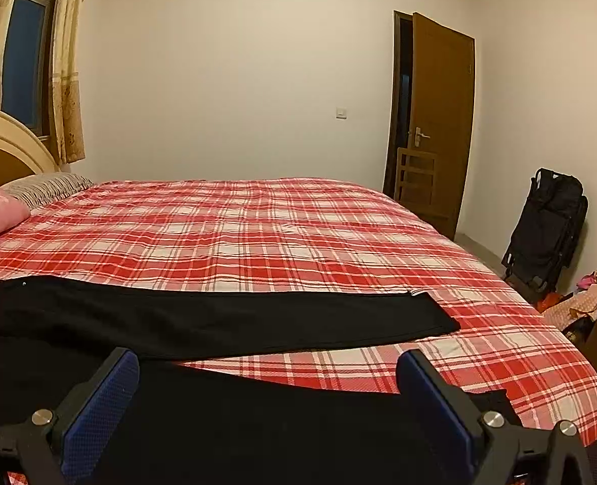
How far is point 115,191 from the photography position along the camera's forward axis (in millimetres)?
1262

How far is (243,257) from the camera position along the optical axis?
26.49 inches

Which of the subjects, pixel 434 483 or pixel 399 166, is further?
pixel 399 166

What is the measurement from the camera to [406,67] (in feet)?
7.48

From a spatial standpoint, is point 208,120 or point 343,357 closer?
point 343,357

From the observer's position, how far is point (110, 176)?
2.19 metres

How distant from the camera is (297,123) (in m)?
2.36

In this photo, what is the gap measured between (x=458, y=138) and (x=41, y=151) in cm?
323.2

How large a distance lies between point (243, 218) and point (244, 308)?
0.51 metres

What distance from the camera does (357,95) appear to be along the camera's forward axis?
7.750ft

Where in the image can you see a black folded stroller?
(546, 227)

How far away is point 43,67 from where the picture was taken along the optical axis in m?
1.26

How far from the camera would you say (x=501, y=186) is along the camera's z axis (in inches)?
90.43

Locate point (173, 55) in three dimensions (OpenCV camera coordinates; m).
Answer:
(-0.926, -1.486, 1.967)

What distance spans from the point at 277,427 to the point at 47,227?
940mm

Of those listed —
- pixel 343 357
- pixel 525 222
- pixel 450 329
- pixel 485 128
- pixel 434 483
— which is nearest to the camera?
pixel 434 483

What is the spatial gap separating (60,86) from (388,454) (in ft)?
7.54

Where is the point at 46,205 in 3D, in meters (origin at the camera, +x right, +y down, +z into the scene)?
(-0.998, -0.168, 0.937)

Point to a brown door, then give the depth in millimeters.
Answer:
(440, 116), 2346 millimeters
